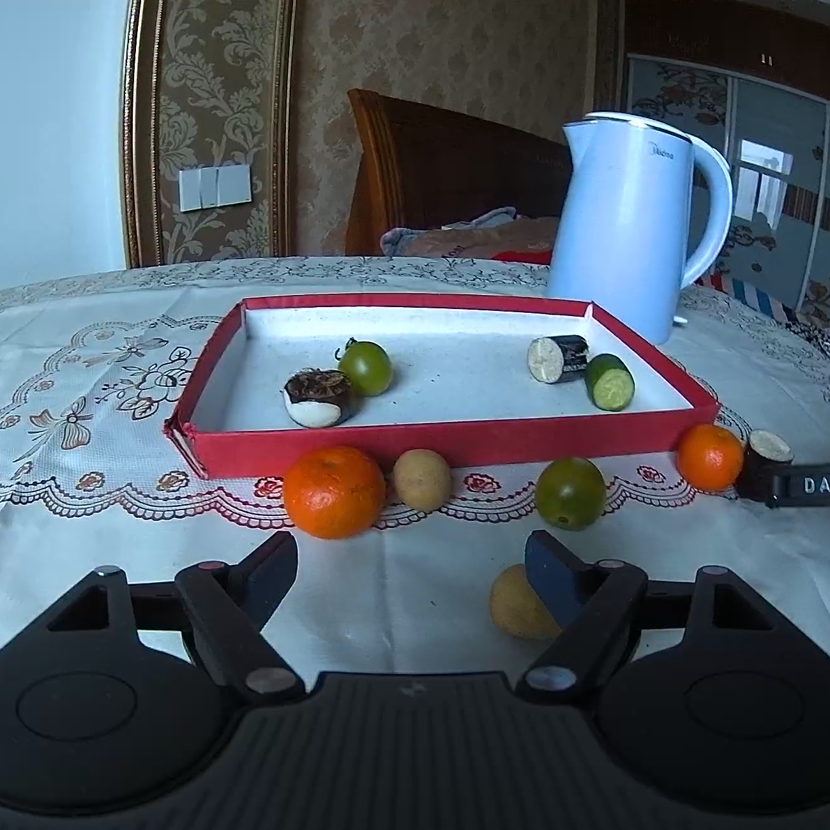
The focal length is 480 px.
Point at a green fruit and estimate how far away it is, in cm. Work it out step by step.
Position in the image: (571, 485)
Opposite edges: (570, 457), (570, 529)
Apparent size = 529 - 457 = 72 px
True size ≈ 3.3 cm
Distance = focal length · true size / apparent size = 480 · 3.3 / 72 = 22.0 cm
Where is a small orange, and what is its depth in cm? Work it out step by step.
Position in the image: (333, 488)
Opposite edges: (283, 499), (385, 486)
Apparent size = √((385 - 283)² + (499 - 486)²) = 103 px
True size ≈ 4.4 cm
Distance = focal length · true size / apparent size = 480 · 4.4 / 103 = 20.5 cm
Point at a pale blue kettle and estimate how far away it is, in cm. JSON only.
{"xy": [620, 240], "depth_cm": 41.3}
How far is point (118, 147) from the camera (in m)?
0.670
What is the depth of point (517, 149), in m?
1.671
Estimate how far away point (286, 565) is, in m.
0.125
